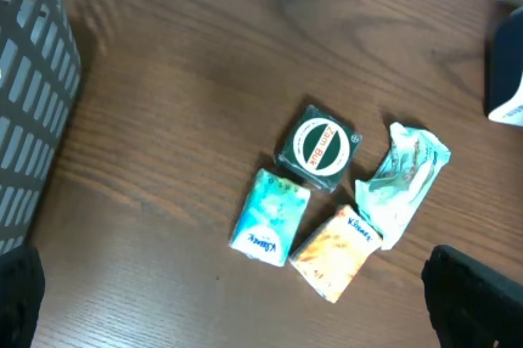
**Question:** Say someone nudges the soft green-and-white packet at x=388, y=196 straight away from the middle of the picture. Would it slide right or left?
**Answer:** Right.

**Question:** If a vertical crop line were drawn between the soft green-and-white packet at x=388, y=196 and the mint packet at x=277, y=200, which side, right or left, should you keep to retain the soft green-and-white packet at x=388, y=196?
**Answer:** Right.

